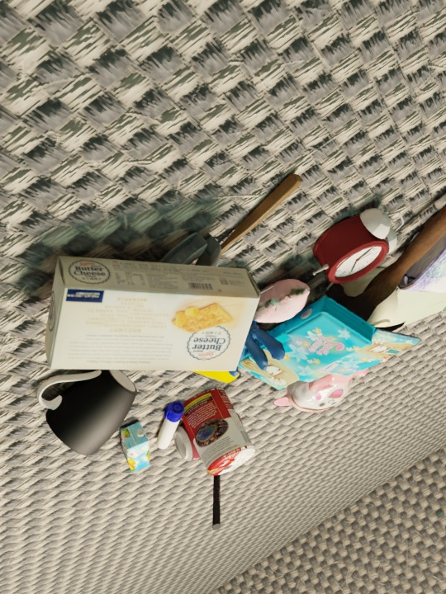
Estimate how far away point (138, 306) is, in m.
0.77
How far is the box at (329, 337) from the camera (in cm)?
111.1
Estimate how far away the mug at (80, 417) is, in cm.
97.5
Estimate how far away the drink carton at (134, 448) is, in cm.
123.9
